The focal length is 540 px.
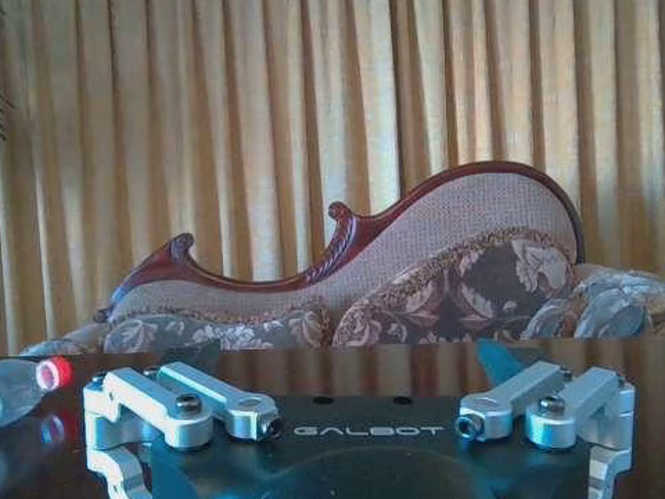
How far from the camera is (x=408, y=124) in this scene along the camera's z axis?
235.2 centimetres

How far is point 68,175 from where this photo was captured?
2.47 m

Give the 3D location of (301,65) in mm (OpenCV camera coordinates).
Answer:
(-137, -809, 2347)

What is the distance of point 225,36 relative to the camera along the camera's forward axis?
92.78 inches

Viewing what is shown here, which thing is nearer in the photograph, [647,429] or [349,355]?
[647,429]

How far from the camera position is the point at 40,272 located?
251.6cm

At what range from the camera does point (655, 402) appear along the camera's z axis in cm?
49.0

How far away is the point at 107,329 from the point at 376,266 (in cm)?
91.5

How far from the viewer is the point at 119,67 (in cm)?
240.3

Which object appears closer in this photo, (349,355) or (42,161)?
(349,355)

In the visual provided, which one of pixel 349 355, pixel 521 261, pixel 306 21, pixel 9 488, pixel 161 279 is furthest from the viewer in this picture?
pixel 306 21

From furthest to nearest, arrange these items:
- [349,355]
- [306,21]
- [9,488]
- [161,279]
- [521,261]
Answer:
[306,21] → [161,279] → [521,261] → [349,355] → [9,488]

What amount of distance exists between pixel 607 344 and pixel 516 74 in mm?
1938

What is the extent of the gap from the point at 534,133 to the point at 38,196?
2272 mm

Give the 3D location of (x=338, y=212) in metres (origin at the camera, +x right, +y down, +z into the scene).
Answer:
(0.021, -0.130, 1.890)

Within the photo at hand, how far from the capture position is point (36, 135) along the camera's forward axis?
8.067 ft

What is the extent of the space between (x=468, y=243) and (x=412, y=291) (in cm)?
21.9

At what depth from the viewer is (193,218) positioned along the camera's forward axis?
2444 millimetres

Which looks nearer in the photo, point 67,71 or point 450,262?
point 450,262

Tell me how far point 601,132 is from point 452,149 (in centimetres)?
63.7

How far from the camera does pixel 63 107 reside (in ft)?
8.00

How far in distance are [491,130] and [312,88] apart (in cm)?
80.5

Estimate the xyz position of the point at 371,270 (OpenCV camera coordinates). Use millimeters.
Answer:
(131, 70, 1825)
